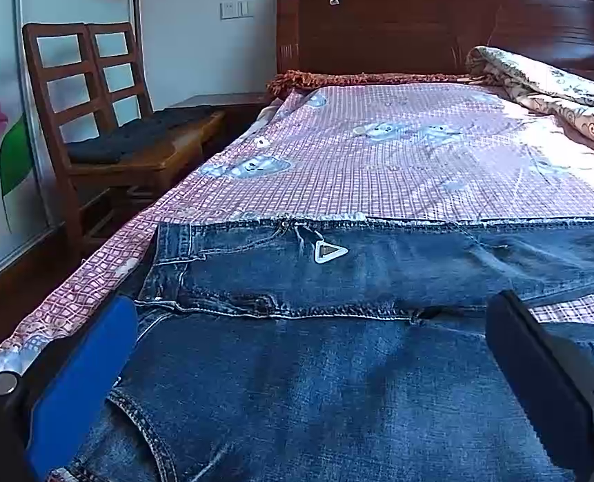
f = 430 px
<question>Tell me how much more distant pixel (x=380, y=305) is than the jeans @ (x=345, y=406). I need it in cm.</question>
<answer>8.8 cm</answer>
<question>Is pixel (x=53, y=259) more distant from the camera than 320 cm? Write 1 for yes and 0 for no.</question>
<answer>0</answer>
<question>Give me the depth of pixel (x=68, y=206). I need it in cm.</question>
<answer>110.1 cm</answer>
<question>Say the depth of pixel (x=538, y=300). I need it in cm.</question>
<answer>33.2 cm</answer>
<question>What's the distance from my viewpoint to pixel (x=273, y=178)? I need it in cm.</question>
<answer>73.4 cm</answer>
<question>I want to know how far the jeans @ (x=345, y=406) is from pixel (x=538, y=300). I need it in cm.</question>
<answer>20.2 cm</answer>
<question>So how far away from us is pixel (x=6, y=234) in this picture? I need it in cm.</question>
<answer>122.2 cm</answer>
<question>For this image, determine the depth of pixel (x=543, y=306). I need it in cm.</question>
<answer>33.7 cm</answer>
